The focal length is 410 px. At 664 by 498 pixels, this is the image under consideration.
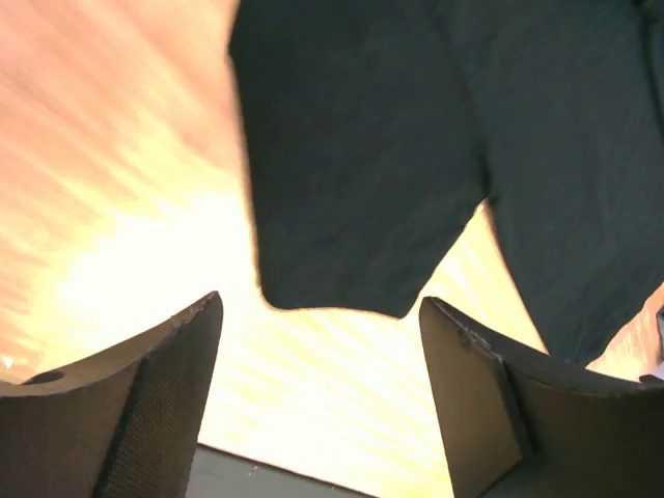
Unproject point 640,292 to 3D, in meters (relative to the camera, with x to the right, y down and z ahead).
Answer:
(0.421, 0.056, 0.551)

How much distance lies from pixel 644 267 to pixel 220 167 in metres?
0.562

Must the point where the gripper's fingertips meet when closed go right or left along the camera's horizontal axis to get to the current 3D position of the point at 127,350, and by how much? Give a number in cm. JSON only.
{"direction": "left", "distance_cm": 4.3}

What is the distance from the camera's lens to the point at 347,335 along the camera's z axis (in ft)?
1.009

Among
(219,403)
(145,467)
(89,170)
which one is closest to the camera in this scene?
(145,467)

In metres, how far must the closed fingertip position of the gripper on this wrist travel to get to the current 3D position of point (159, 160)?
0.110

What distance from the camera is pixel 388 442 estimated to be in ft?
1.322

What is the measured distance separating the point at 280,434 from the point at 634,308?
526 mm

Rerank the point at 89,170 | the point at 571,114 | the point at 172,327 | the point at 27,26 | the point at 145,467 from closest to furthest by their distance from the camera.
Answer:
the point at 145,467
the point at 172,327
the point at 27,26
the point at 89,170
the point at 571,114

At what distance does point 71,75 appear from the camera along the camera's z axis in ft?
0.536

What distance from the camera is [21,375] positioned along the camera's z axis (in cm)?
20.5

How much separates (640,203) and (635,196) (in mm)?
23

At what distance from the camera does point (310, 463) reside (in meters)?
0.355

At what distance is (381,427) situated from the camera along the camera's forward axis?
0.385m

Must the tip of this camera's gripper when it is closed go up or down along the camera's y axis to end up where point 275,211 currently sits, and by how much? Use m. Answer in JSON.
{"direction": "up", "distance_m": 0.041}

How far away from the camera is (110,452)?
0.070 metres

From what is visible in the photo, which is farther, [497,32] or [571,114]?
[571,114]

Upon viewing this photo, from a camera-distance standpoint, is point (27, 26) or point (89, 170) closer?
point (27, 26)

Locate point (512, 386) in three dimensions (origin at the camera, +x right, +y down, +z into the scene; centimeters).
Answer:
(3.4, 2.6, 7.7)

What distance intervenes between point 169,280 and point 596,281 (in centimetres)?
46.9

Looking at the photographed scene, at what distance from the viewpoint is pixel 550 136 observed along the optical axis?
1.046 ft

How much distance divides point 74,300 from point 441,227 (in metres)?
0.237

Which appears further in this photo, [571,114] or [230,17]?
[571,114]

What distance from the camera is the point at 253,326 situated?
262 mm

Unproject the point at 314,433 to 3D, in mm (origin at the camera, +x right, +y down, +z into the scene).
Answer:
(-15, 152, 340)

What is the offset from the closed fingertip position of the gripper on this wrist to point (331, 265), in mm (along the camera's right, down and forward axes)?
(2, -9, 117)

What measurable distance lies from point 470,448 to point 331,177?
0.564ft
